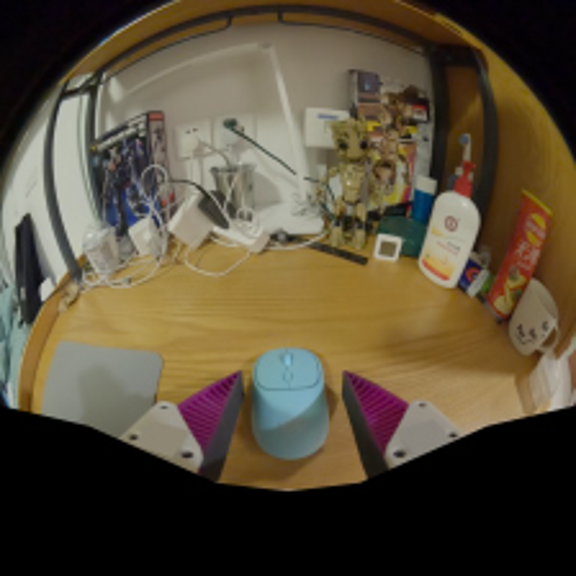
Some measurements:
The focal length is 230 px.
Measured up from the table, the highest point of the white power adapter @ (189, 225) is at 9.4 cm.
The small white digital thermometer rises 4.2 cm from the table.
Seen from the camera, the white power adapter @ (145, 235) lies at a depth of 37.7 cm.
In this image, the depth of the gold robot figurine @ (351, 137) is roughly 31.3 cm.
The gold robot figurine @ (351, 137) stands 21.3 cm high.
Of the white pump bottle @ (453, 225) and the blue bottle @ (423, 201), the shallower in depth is the white pump bottle.
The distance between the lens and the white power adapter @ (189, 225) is 36.6 cm.
